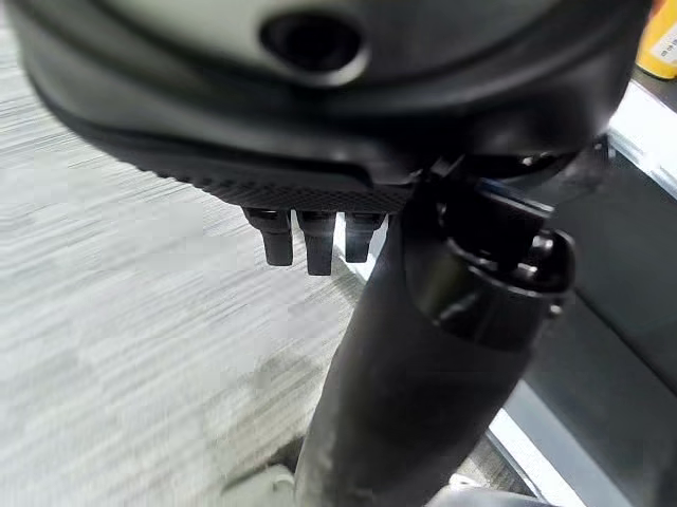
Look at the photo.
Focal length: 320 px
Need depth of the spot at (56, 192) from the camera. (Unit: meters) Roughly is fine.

0.65m

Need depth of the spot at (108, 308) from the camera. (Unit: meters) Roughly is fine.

0.57m

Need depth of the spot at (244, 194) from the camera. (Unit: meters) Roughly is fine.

0.07m

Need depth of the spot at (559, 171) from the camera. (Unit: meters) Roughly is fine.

0.07m

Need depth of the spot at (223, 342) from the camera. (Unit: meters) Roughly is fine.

0.59m

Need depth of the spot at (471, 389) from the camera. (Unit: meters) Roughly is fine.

0.07m

